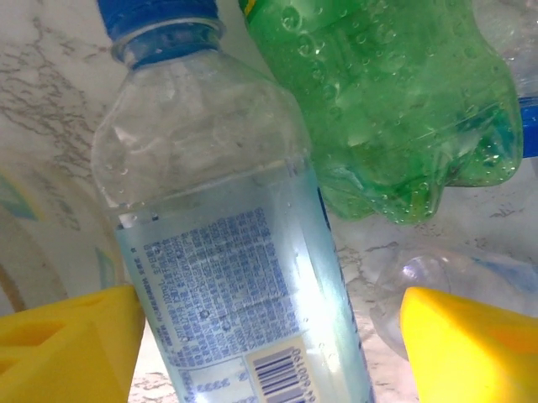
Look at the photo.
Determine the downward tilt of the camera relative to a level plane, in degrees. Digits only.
79
